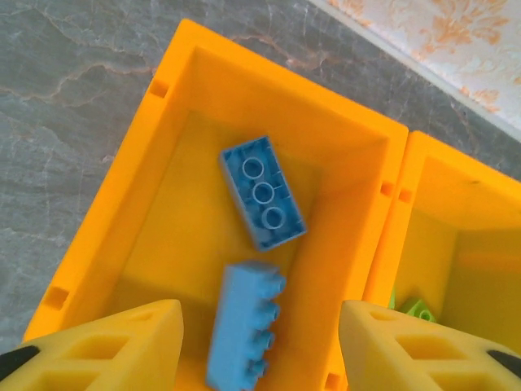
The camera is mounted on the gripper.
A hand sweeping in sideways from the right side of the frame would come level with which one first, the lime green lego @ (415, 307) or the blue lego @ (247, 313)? the lime green lego
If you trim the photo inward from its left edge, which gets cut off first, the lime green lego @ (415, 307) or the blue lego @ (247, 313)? the blue lego
